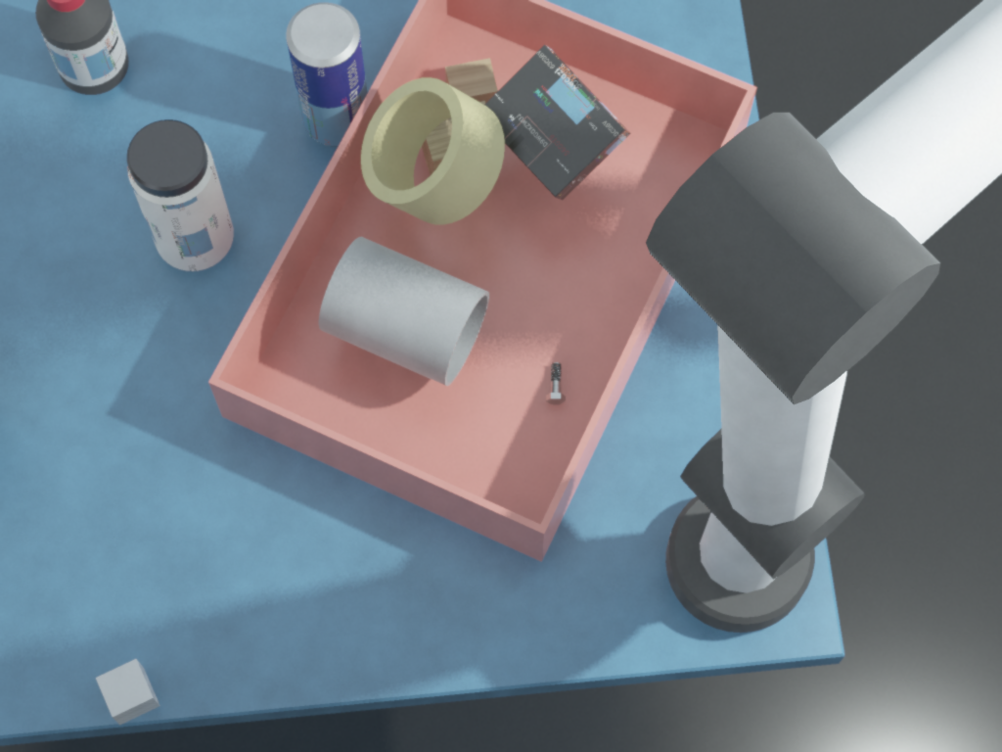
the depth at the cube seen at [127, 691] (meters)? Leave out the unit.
1.36
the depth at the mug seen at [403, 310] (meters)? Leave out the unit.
1.38
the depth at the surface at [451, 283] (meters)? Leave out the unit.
1.40
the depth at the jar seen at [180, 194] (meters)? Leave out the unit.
1.38
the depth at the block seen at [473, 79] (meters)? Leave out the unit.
1.53
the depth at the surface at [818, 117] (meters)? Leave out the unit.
2.30
